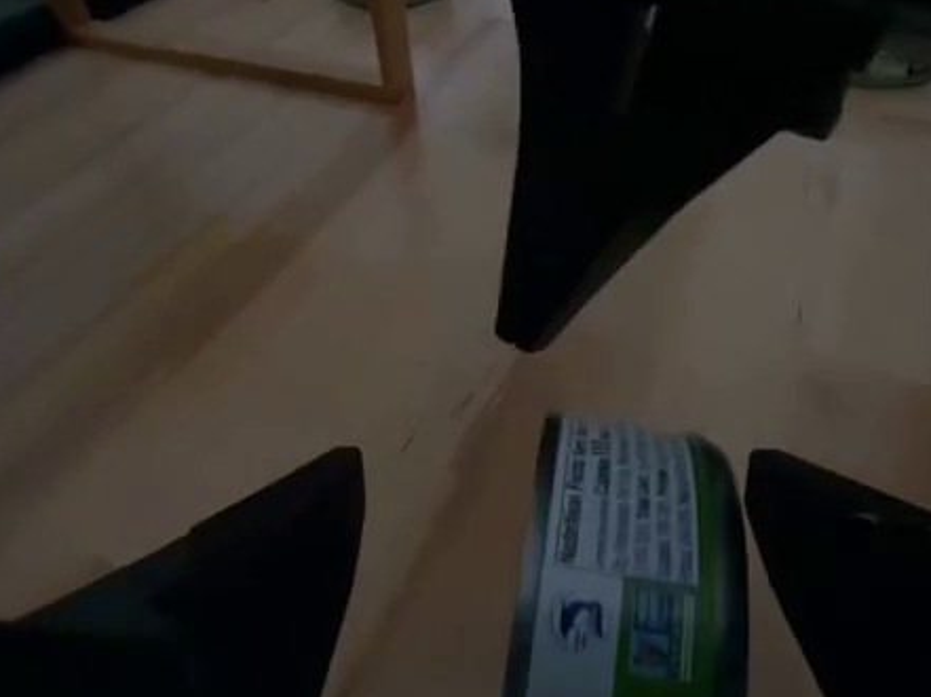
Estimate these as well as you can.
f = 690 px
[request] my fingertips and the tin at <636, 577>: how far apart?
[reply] About 18 millimeters
